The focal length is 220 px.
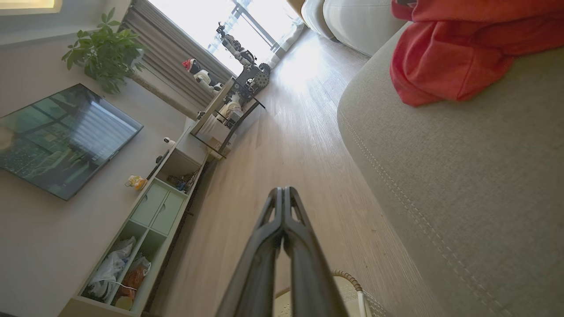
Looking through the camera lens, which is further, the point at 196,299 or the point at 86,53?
the point at 86,53

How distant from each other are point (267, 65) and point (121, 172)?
8.195 ft

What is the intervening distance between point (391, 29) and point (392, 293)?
65.6 cm

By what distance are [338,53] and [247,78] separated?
6.303ft

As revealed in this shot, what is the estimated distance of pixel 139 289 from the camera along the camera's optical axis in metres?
1.433

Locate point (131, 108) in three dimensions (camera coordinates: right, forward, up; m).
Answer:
(-1.808, 2.650, 0.610)

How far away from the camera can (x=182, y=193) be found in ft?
6.461

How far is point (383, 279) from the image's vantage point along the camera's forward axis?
20.10 inches

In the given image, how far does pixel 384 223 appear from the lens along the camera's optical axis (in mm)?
590

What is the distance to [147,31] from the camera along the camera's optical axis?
3270mm

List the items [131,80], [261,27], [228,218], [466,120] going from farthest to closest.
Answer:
[261,27] > [131,80] > [228,218] > [466,120]

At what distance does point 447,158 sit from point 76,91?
3086 millimetres

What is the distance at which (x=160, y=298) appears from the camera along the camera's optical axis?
1.559 meters

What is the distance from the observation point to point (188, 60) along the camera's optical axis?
3286 millimetres

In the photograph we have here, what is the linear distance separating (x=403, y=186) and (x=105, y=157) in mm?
2473

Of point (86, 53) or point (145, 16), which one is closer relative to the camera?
point (86, 53)

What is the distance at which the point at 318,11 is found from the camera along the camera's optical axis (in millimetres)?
1520

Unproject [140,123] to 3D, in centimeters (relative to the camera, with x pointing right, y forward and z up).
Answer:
(-166.0, 258.5, 41.6)

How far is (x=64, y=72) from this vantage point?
2290 millimetres

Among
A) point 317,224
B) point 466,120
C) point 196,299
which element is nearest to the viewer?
point 466,120

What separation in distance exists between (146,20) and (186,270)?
3586 millimetres

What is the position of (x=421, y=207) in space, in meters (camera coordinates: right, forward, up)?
(0.125, 0.194, -0.044)

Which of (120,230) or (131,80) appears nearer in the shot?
(120,230)
